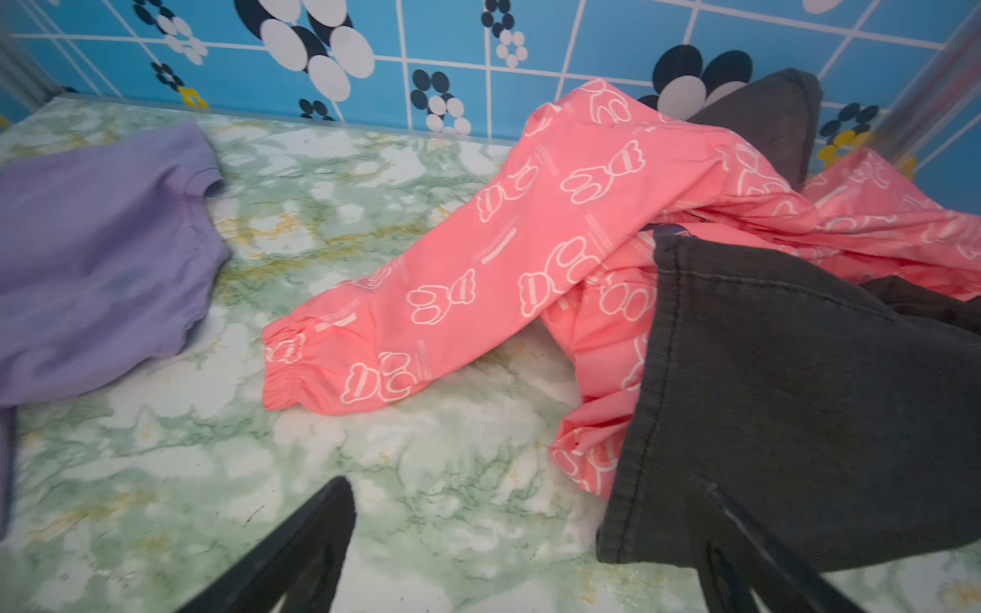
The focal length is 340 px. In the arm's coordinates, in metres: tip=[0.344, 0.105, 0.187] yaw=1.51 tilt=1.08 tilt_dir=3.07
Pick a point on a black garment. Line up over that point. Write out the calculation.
Black garment: at (809, 397)
Going straight down, the gripper lands at: (503, 528)
Gap right in the picture ≈ 0.156 m
Gap up in the picture ≈ 0.050 m
Picture right, in the arm's axes = (cos(yaw), sin(yaw)) = (cos(1.51), sin(1.51)) = (0.061, 0.998)
Picture up, in the arm's axes = (-sin(yaw), cos(yaw)) = (-0.998, 0.061)
Move = gap right × picture right + gap up × picture up = 0.156 × (0.061, 0.998) + 0.050 × (-0.998, 0.061) = (-0.040, 0.159) m
Goal = tip + move = (0.344, 0.105) + (-0.040, 0.159) = (0.304, 0.264) m
Length of the move = √((-0.040)² + 0.159²) = 0.164 m
Lined up already (within 0.02 m)? 0.164 ≥ 0.02, so no
